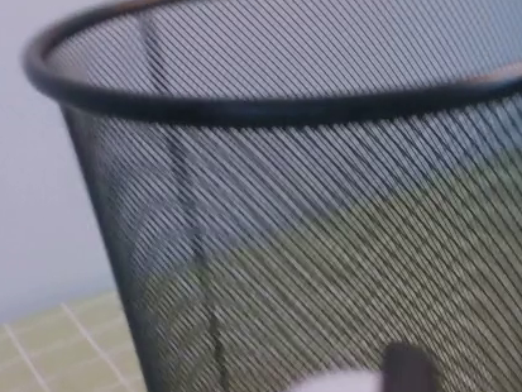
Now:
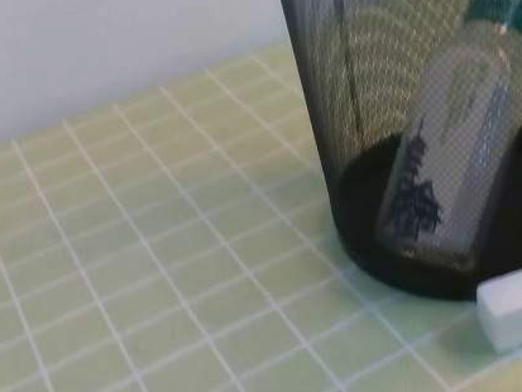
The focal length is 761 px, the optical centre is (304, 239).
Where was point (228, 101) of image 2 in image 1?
[83, 347]
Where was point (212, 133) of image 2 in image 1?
[56, 388]
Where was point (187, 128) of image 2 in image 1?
[27, 380]
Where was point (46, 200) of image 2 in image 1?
out of view
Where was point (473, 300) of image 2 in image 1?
out of view
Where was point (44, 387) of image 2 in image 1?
out of view
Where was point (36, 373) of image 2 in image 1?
out of view
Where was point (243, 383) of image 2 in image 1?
out of view
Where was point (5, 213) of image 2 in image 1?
out of view
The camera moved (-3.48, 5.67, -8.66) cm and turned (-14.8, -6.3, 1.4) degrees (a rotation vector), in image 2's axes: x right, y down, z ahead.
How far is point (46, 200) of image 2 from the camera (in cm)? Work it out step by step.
In image 1: out of view, so can't triangulate
Depth ≈ 62.3 cm
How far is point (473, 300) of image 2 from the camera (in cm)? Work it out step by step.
In image 1: out of view, so can't triangulate
Depth ≈ 47.3 cm
